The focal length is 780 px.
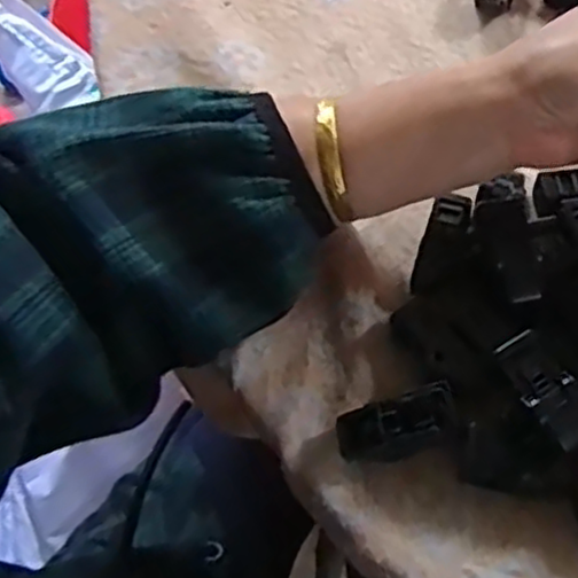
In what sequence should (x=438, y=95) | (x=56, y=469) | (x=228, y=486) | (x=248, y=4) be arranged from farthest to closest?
(x=56, y=469)
(x=228, y=486)
(x=248, y=4)
(x=438, y=95)

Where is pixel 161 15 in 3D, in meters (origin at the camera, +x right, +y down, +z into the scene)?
(-0.073, -0.158, 0.455)

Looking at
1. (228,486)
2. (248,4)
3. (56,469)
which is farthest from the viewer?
(56,469)

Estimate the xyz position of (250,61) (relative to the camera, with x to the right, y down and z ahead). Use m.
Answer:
(-0.021, -0.126, 0.432)

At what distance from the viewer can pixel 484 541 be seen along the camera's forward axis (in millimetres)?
322

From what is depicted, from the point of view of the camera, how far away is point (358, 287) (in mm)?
366

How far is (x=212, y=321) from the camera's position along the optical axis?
1.103ft

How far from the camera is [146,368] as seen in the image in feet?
1.16

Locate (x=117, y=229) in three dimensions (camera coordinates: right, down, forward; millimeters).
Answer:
(-63, -24, 314)

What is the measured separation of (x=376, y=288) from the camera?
0.37m

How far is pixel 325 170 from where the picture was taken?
12.83 inches

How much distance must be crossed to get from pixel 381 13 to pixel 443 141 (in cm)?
16.6

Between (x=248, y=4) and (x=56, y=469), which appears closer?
(x=248, y=4)

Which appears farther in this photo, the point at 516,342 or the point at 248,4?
the point at 248,4

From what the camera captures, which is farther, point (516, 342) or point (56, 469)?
point (56, 469)

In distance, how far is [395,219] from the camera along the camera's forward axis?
1.280ft

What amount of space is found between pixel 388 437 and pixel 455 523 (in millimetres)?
45

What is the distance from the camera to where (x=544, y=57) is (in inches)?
11.15

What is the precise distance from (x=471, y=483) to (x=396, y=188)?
0.412 feet

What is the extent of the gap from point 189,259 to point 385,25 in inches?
7.71

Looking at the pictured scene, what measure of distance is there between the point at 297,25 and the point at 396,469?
0.25m

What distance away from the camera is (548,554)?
317mm

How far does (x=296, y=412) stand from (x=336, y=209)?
3.50 inches
